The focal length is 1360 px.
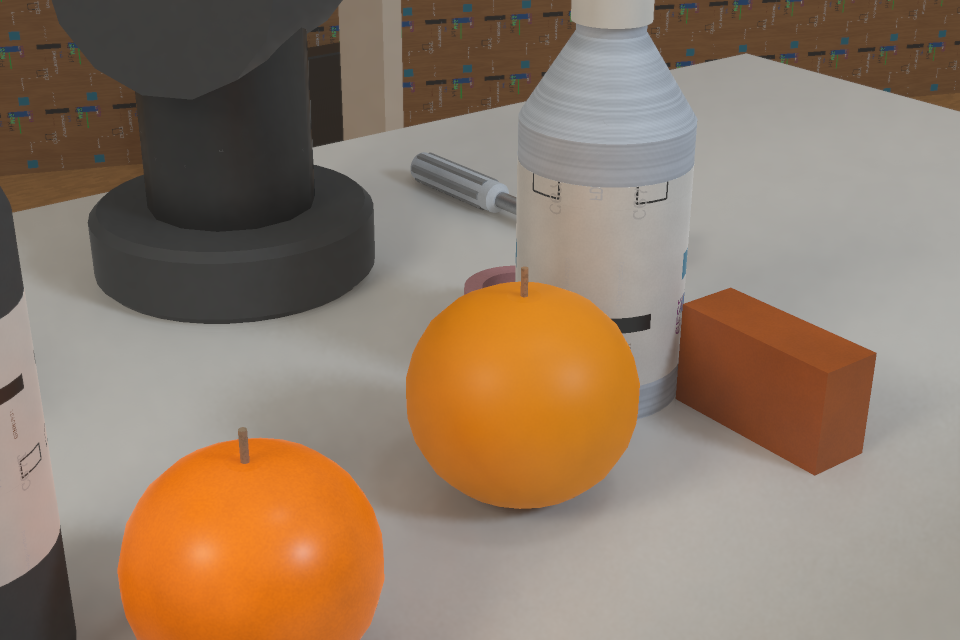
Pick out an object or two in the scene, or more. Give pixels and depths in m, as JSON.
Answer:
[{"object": "screwdriver", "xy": [462, 183], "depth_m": 0.741}]

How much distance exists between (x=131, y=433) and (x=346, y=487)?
0.565ft

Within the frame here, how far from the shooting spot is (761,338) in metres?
0.503

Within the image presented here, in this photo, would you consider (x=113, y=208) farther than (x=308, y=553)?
Yes

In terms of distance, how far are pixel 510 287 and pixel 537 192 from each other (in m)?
0.053

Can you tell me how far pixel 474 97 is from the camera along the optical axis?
3.439 metres

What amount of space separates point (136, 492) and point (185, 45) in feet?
0.631

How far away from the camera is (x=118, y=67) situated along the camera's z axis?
0.574 m

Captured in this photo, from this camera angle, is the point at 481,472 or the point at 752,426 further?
the point at 752,426

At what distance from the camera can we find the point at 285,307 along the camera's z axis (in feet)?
2.004

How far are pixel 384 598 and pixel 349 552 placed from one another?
0.225ft

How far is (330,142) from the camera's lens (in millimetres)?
3194

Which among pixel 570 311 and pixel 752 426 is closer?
pixel 570 311

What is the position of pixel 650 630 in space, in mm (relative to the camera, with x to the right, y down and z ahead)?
(52, 95, 416)

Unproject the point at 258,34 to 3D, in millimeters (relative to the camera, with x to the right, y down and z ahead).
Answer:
(-90, -116, 553)

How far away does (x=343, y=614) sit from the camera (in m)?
0.365

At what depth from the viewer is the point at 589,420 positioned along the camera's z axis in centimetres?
44.0

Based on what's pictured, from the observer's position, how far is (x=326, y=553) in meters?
0.360
